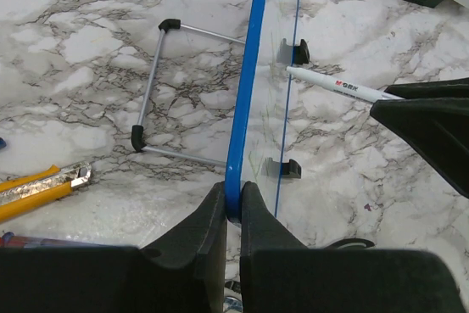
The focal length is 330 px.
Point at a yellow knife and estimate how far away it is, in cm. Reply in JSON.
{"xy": [4, 201], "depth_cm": 28.0}
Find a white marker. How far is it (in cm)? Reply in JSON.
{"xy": [354, 91], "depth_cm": 21.8}
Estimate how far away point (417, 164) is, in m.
0.40
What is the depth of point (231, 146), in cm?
12.9
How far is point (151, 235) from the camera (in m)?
0.31
